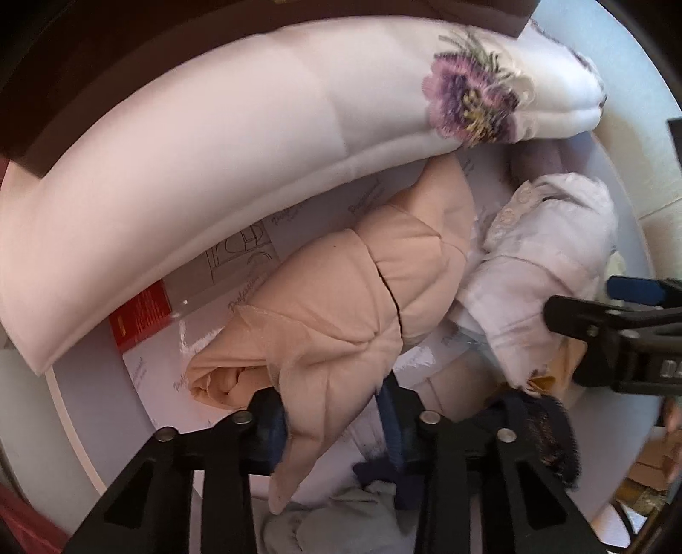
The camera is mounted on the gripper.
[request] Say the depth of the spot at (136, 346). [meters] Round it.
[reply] 0.21 m.
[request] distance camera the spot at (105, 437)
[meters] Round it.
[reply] 0.14 m.
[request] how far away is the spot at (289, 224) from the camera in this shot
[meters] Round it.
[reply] 0.22 m.
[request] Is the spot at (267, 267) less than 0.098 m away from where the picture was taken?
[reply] No.
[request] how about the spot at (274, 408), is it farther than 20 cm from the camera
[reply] No.
